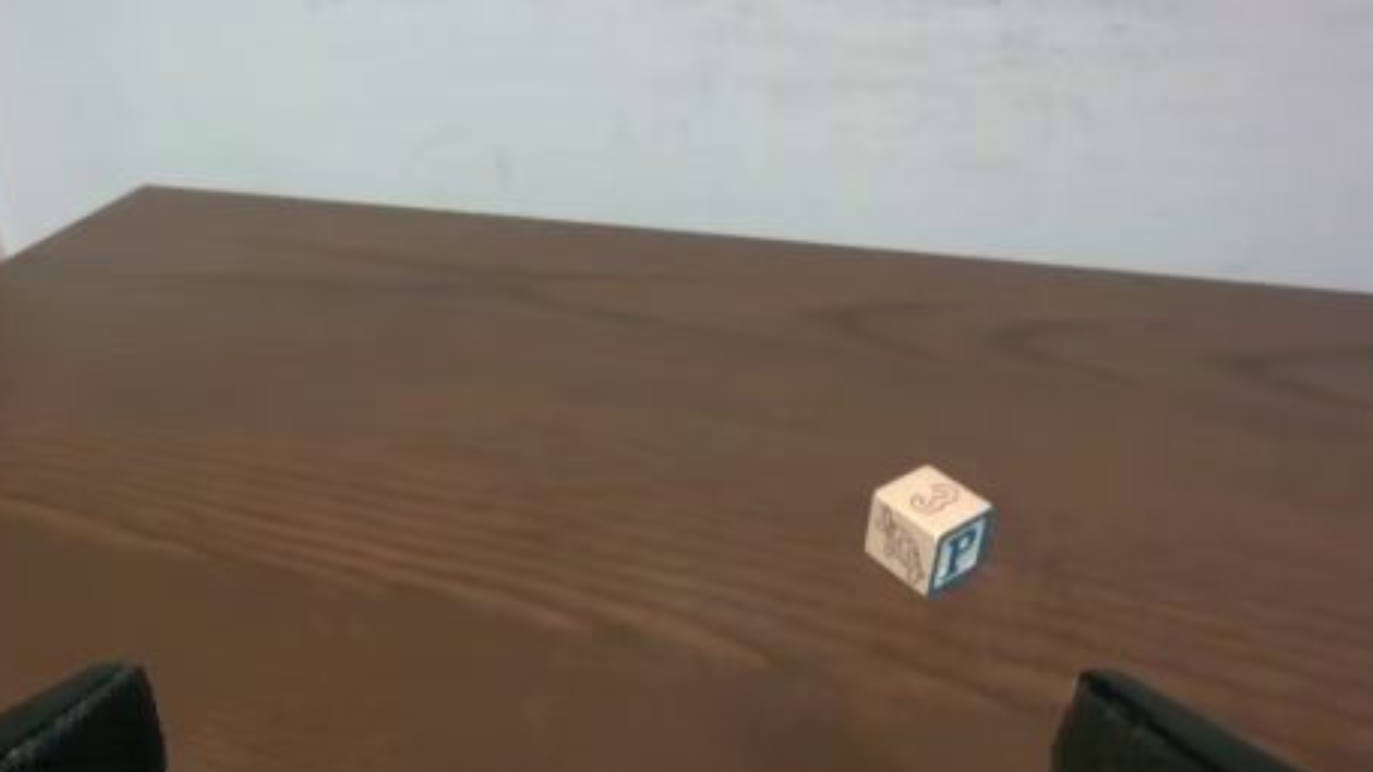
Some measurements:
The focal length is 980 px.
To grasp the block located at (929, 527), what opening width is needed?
48 millimetres
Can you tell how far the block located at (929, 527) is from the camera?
339 millimetres
